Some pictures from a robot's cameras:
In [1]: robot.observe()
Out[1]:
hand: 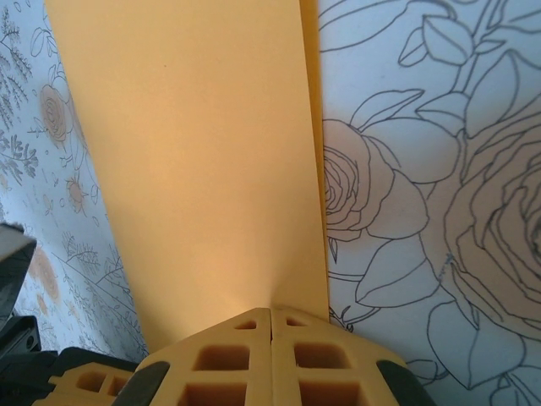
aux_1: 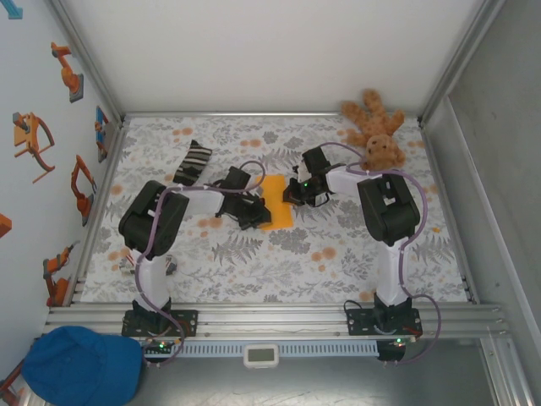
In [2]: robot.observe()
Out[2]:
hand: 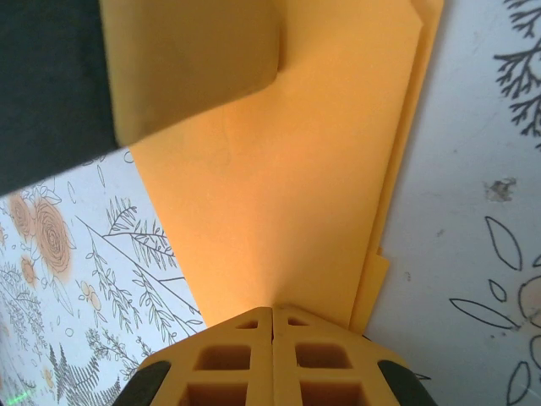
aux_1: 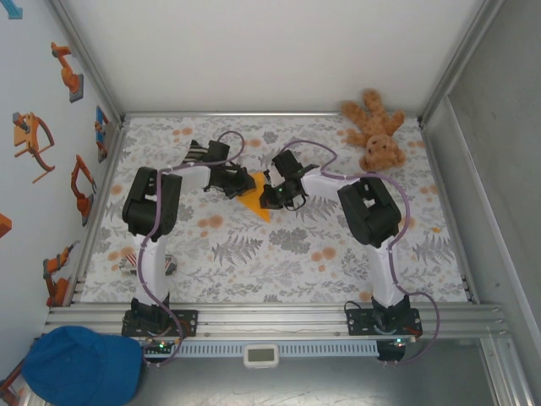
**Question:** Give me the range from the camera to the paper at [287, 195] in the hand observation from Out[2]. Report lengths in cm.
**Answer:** 8.4

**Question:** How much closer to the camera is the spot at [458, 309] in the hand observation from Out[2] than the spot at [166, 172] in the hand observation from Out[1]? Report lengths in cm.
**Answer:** 4.0

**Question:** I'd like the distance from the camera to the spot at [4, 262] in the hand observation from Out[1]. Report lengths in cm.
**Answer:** 11.3

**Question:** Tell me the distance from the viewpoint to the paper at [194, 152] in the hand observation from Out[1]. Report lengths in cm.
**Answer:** 9.5

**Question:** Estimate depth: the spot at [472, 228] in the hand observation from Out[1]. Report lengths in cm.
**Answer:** 5.6

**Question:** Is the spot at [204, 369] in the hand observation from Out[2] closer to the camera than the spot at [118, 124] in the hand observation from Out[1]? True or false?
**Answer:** true

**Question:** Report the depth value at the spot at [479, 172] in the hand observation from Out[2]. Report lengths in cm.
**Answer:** 6.0

